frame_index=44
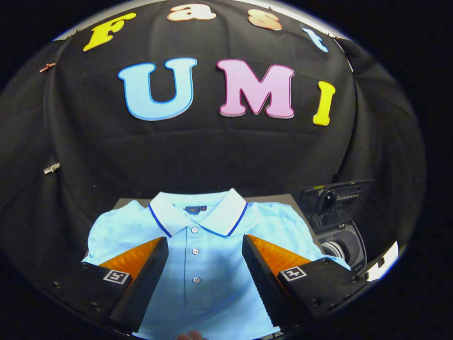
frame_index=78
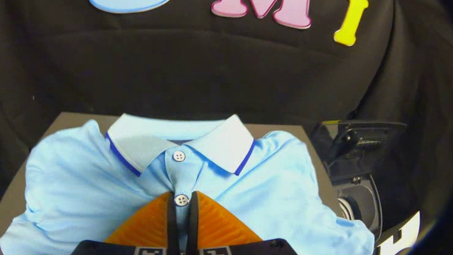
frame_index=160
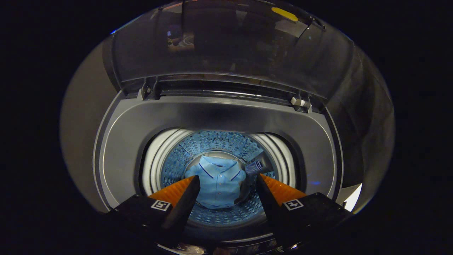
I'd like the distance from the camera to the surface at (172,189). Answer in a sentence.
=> The z-distance from the camera to the surface at (172,189) is 3.9 inches.
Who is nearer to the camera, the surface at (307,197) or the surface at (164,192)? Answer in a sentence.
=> Of the surface at (307,197) and the surface at (164,192), the shallower in depth is the surface at (307,197).
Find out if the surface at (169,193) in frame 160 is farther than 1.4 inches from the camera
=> Yes
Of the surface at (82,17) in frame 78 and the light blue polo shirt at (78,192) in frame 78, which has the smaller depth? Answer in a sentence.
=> Of the surface at (82,17) in frame 78 and the light blue polo shirt at (78,192) in frame 78, the one in front from the camera's view is the light blue polo shirt at (78,192) in frame 78.
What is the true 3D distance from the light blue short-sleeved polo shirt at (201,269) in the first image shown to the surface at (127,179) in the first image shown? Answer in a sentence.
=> The 3D distance between the light blue short-sleeved polo shirt at (201,269) in the first image shown and the surface at (127,179) in the first image shown comes to 28.8 inches.
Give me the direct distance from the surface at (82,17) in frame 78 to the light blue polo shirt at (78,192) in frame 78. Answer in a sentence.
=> The surface at (82,17) in frame 78 and the light blue polo shirt at (78,192) in frame 78 sit about 24.0 inches from each other.
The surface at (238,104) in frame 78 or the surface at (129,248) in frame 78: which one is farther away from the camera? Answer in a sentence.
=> Of the surface at (238,104) in frame 78 and the surface at (129,248) in frame 78, the one sitting further away is the surface at (238,104) in frame 78.
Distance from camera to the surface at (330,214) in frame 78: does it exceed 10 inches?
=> No
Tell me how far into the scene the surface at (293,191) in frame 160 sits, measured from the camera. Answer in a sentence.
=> The surface at (293,191) in frame 160 has a depth from the camera of 3.5 inches.
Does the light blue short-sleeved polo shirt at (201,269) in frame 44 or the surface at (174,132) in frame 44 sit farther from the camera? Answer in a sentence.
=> Between the light blue short-sleeved polo shirt at (201,269) in frame 44 and the surface at (174,132) in frame 44, the more distant from the lens is the surface at (174,132) in frame 44.
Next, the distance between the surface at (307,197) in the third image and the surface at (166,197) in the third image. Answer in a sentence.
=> The actual distance between the surface at (307,197) in the third image and the surface at (166,197) in the third image is close to 5.0 inches.
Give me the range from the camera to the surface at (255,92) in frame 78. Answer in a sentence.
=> The surface at (255,92) in frame 78 is at a depth of 31.1 inches.
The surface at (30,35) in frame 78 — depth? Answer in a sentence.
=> The distance from the camera to the surface at (30,35) in frame 78 is 13.9 inches.
